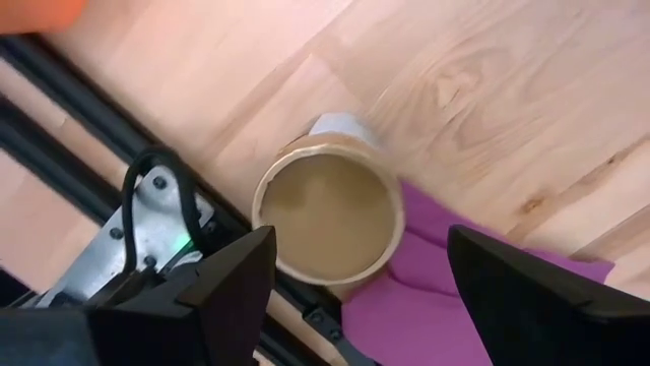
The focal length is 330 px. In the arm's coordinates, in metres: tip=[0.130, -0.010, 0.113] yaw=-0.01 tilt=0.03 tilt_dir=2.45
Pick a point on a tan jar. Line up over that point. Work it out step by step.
Tan jar: pixel (329, 223)
Going straight down, the gripper lands at: (354, 219)
Error right in the picture ≈ -0.010 m
Error up in the picture ≈ -0.002 m
Picture right, in the arm's axes = (cos(yaw), sin(yaw)) = (cos(-0.01), sin(-0.01)) = (1.000, -0.010)
Picture up, in the arm's axes = (-sin(yaw), cos(yaw)) = (0.010, 1.000)
Move = error right × picture right + error up × picture up = -0.010 × (1.000, -0.010) + (-0.002) × (0.010, 1.000) = (-0.010, -0.002) m
Goal = tip + move = (0.130, -0.010) + (-0.010, -0.002) = (0.120, -0.012) m
Distance to move = √((-0.010)² + (-0.002)²) = 0.010 m
Lined up to begin with (within 0.02 m)? 0.010 < 0.02, so yes
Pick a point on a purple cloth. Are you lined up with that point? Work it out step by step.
Purple cloth: pixel (427, 317)
Going straight down, the gripper lands at: (354, 219)
Error right in the picture ≈ 0.056 m
Error up in the picture ≈ -0.108 m
Picture right, in the arm's axes = (cos(yaw), sin(yaw)) = (cos(-0.01), sin(-0.01)) = (1.000, -0.010)
Picture up, in the arm's axes = (-sin(yaw), cos(yaw)) = (0.010, 1.000)
Move = error right × picture right + error up × picture up = 0.056 × (1.000, -0.010) + (-0.108) × (0.010, 1.000) = (0.055, -0.109) m
Goal = tip + move = (0.130, -0.010) + (0.055, -0.109) = (0.185, -0.119) m
Distance to move = √(0.055² + (-0.109)²) = 0.122 m
Lined up (within 0.02 m)? 0.122 ≥ 0.02, so no
